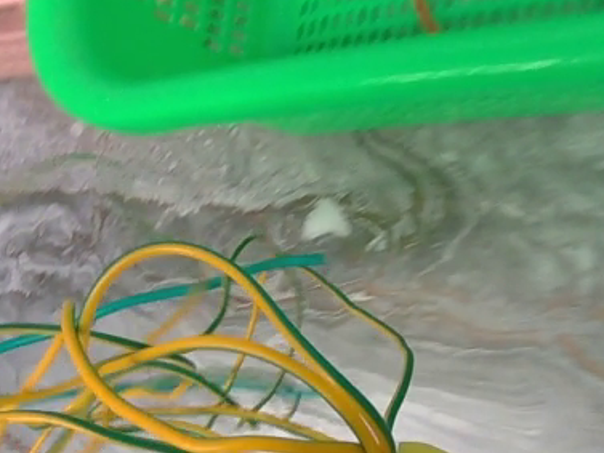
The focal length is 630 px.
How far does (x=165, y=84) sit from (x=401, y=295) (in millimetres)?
111

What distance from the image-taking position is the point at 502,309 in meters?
0.209

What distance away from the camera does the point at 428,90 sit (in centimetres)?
13.9

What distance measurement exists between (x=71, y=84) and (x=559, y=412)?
0.614 feet

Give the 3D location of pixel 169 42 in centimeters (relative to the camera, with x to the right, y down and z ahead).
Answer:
(-5.1, -7.2, 25.6)

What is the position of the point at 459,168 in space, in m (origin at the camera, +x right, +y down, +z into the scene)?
(0.060, -0.022, 0.233)

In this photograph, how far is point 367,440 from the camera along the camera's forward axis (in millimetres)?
85

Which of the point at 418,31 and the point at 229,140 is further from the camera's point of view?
the point at 229,140

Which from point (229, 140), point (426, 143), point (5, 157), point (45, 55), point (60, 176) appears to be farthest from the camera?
point (5, 157)

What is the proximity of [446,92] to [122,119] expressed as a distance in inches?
3.95

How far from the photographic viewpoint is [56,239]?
1.147ft

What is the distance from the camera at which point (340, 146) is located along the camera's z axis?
0.266 m

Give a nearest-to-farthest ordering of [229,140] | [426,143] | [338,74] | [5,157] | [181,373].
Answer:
1. [338,74]
2. [426,143]
3. [181,373]
4. [229,140]
5. [5,157]

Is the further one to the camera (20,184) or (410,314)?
(20,184)

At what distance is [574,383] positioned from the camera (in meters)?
0.190

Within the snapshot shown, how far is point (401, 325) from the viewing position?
228 millimetres

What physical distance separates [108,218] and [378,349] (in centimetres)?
16.9

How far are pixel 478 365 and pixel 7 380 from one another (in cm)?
25.0

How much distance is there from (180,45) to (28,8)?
0.055 metres

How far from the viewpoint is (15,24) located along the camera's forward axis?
0.988ft

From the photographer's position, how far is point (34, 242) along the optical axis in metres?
0.359

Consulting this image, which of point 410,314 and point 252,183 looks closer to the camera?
point 410,314

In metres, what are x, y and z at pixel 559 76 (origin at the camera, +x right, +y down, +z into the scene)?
(0.052, -0.031, 0.122)
